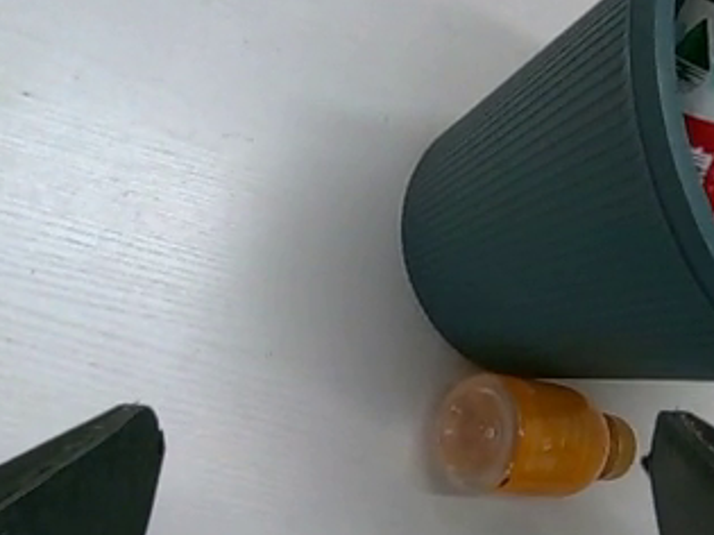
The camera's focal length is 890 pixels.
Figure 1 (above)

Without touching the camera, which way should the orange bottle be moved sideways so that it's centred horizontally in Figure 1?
left
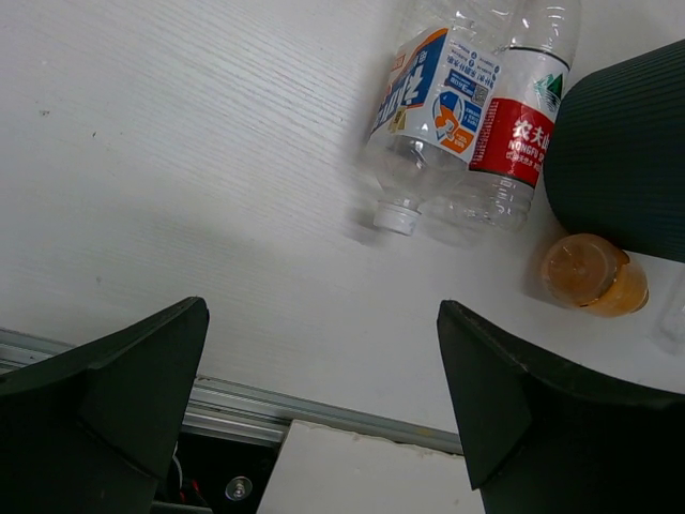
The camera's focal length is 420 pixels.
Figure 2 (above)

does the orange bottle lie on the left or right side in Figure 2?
right
